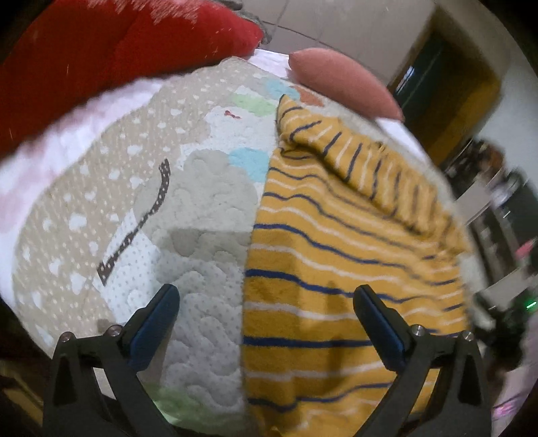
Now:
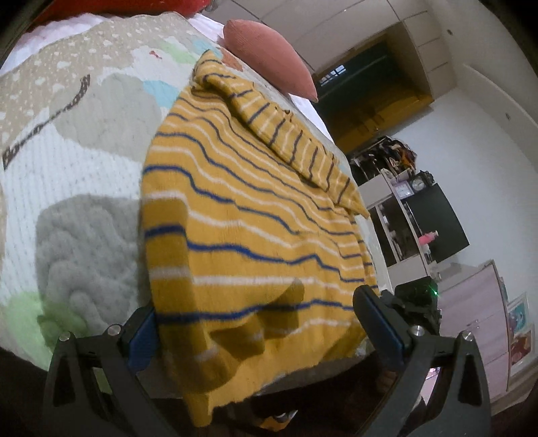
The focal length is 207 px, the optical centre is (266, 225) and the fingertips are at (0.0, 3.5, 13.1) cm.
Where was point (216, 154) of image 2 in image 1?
[320, 233]
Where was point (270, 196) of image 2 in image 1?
[376, 267]
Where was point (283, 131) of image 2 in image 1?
[381, 176]
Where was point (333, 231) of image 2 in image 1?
[436, 281]
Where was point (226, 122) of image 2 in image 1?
[324, 189]
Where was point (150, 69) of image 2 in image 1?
[231, 135]
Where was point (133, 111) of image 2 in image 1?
[226, 198]
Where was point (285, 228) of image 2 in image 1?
[390, 301]
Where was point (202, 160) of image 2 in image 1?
[306, 249]
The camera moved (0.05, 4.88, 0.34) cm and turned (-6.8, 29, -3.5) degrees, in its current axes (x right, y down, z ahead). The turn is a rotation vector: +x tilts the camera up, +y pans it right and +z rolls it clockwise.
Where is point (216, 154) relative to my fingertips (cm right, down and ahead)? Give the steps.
Match in image 1: (320, 233)
Lens distortion: too large to triangulate
Depth: about 16.9 cm
Right of the camera: about -4.3 cm
Down from the camera: about -6.2 cm
From the fingertips = (right, down, depth) - fingertips = (-4.3, -6.2, 16.9) - (0.0, 3.5, 13.1) = (-4.3, -9.7, 3.8) cm
Between the fingers? no
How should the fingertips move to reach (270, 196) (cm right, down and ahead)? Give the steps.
Match in image 1: (376, 267)
Lens distortion: too large to triangulate
Depth: about 20.2 cm
Right of the camera = (x - centre x) * depth / focal length = (270 - 266) * 20.2 / 207 = 0.4 cm
Down from the camera = (y - centre y) * depth / focal length = (196 - 225) * 20.2 / 207 = -2.8 cm
From the fingertips = (right, down, depth) - fingertips = (0.4, -2.8, 20.2) - (0.0, 3.5, 13.1) = (0.4, -6.3, 7.1) cm
Between the fingers? no
